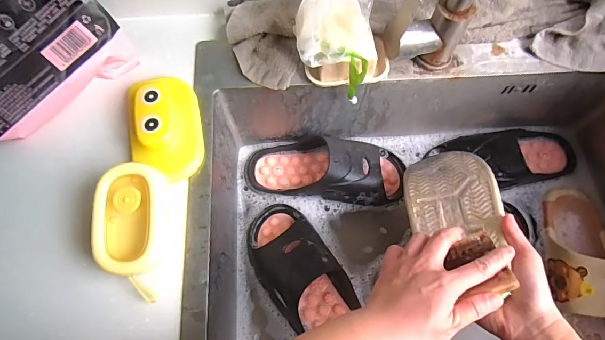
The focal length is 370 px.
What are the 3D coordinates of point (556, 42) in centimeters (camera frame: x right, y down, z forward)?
(32.3, -16.2, 47.1)

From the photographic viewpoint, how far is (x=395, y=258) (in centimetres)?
36.2

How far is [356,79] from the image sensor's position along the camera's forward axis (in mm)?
418

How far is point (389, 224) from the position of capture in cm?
54.2

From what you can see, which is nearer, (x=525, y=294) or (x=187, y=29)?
(x=525, y=294)

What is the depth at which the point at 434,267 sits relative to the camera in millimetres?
324

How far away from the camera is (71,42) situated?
0.405 meters

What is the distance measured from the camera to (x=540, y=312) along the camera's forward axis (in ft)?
1.052

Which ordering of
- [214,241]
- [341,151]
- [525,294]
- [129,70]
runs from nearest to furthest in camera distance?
[525,294] < [214,241] < [129,70] < [341,151]

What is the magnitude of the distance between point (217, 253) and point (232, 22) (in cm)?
27.9

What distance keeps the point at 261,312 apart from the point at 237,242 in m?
0.100

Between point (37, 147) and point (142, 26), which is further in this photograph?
point (142, 26)

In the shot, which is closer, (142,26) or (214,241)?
(214,241)

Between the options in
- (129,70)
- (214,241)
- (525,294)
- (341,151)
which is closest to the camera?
(525,294)

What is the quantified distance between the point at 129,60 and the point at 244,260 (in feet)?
0.984

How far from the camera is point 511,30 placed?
0.471 metres

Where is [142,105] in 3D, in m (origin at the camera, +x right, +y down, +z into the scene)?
(-0.170, -0.068, 0.392)

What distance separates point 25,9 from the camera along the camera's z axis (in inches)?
14.98

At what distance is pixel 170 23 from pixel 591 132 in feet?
2.103

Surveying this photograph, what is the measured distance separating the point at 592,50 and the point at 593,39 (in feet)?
0.043

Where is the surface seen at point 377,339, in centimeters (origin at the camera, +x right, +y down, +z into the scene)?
(5.9, 13.3, 28.9)

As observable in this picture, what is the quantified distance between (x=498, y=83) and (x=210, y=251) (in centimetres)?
41.3

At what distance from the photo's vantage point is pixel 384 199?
0.541 metres
